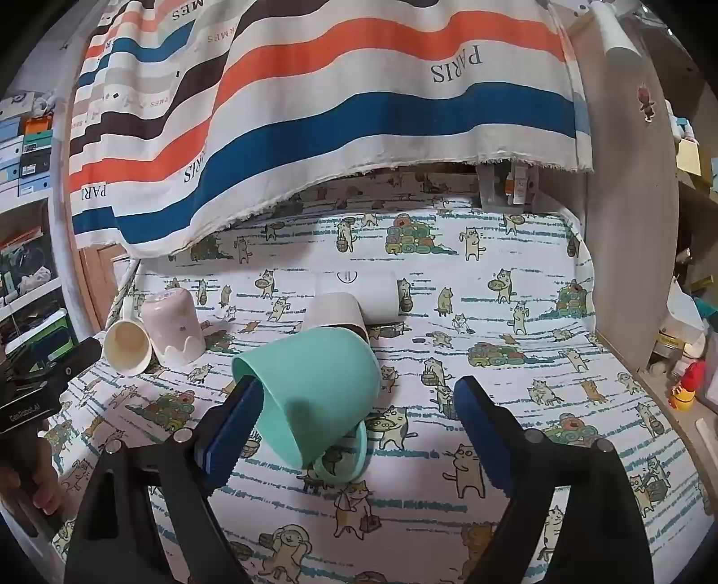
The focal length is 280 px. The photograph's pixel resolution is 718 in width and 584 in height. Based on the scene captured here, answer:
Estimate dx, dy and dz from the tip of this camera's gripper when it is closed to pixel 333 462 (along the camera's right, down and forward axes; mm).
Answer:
(-21, 84, 55)

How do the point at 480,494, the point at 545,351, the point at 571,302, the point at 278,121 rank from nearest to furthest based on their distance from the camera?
1. the point at 480,494
2. the point at 545,351
3. the point at 278,121
4. the point at 571,302

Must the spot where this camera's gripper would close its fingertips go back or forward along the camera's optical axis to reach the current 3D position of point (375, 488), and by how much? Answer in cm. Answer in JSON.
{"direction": "forward", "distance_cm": 3.0}

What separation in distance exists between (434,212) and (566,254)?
0.787 feet

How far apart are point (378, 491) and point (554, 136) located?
17.91 inches

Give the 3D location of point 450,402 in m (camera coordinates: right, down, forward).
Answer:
(0.086, 0.094, 0.239)

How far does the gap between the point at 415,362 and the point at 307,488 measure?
0.599 feet

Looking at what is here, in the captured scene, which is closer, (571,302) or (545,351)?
(545,351)

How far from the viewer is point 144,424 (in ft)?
0.68

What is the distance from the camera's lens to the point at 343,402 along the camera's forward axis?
17.0 centimetres

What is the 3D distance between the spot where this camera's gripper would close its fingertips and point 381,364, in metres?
0.18

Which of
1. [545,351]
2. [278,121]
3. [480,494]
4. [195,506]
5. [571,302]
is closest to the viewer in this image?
[195,506]

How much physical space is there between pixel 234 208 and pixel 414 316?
1.006ft

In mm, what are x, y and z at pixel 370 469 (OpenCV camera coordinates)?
(8, 121, 175)

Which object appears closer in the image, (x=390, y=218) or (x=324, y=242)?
(x=390, y=218)

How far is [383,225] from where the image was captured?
41.2 cm

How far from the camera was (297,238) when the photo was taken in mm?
444

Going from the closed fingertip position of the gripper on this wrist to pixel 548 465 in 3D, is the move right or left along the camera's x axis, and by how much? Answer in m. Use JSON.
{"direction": "right", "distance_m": 0.050}

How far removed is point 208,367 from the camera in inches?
12.34

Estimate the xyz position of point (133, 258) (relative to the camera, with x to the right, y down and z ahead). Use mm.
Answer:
(-509, -101, 462)

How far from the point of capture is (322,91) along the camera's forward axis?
12.32 inches

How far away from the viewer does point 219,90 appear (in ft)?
0.97

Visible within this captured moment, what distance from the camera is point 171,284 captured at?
0.51 meters

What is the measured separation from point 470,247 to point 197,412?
1.386ft

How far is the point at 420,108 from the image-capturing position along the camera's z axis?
331mm

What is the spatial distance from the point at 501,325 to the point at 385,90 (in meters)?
0.38
